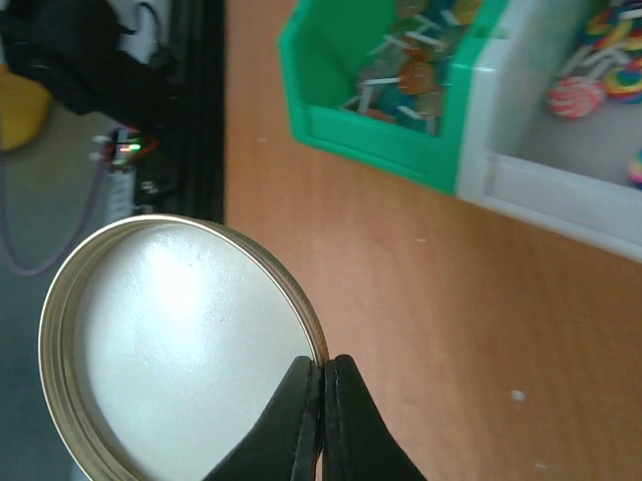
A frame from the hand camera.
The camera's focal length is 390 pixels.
Question: Range to point 97,269? [mm]
Answer: 110 mm.

Question: Which has more distance from the camera: point 220,286 or point 541,359?
Answer: Point 541,359.

Question: Estimate the distance from the camera to point 164,239. [mm]
Answer: 102 mm.

Question: What is the distance between the camera and point 600,44? [mm]
Answer: 202 mm.

